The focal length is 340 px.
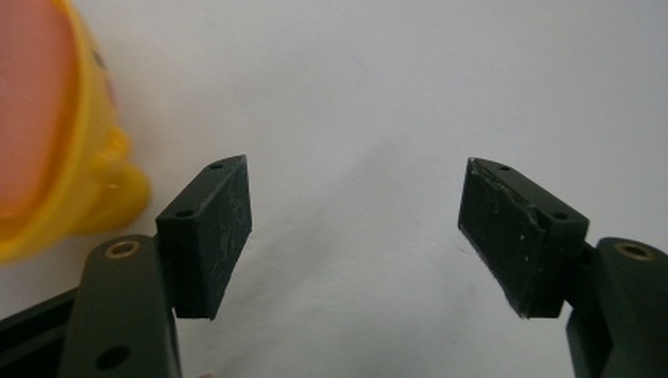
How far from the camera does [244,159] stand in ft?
0.354

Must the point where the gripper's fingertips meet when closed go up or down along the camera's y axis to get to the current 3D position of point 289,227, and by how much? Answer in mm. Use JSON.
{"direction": "down", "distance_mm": 21}

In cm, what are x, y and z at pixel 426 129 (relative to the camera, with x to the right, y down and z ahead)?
(4.6, -3.0, 17.2)

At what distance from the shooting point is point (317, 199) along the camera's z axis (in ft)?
0.497

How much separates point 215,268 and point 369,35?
0.160 meters

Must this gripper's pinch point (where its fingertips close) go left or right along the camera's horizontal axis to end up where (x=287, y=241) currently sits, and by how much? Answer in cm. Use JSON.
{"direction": "left", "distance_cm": 2.4}

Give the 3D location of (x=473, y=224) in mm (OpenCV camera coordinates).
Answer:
(42, 11, 102)

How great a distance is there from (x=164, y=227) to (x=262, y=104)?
0.344 feet

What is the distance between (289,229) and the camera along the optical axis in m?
0.145

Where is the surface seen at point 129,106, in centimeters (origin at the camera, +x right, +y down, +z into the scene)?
(-9.6, -3.9, 15.9)

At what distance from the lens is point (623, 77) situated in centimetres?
20.3

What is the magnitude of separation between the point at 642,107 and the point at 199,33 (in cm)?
25.2

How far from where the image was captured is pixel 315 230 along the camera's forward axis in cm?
14.6

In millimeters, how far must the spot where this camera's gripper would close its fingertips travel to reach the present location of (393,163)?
60

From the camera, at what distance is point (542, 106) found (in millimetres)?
188

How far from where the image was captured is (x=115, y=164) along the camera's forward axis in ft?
0.353

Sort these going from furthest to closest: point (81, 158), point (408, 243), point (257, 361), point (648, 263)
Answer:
1. point (408, 243)
2. point (257, 361)
3. point (81, 158)
4. point (648, 263)

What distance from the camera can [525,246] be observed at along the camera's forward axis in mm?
79

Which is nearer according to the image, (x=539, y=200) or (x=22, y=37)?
(x=539, y=200)

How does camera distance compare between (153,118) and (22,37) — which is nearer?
(22,37)

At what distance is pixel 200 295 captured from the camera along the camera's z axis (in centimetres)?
7.9

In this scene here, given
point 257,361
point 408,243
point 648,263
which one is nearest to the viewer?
point 648,263

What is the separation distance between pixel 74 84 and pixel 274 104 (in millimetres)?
85

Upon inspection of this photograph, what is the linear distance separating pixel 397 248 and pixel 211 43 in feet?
0.460

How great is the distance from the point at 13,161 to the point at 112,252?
0.142 feet

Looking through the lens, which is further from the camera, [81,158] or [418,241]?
[418,241]

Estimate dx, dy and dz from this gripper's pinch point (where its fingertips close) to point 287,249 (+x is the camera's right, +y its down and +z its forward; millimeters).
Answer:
(-24, 30, 34)
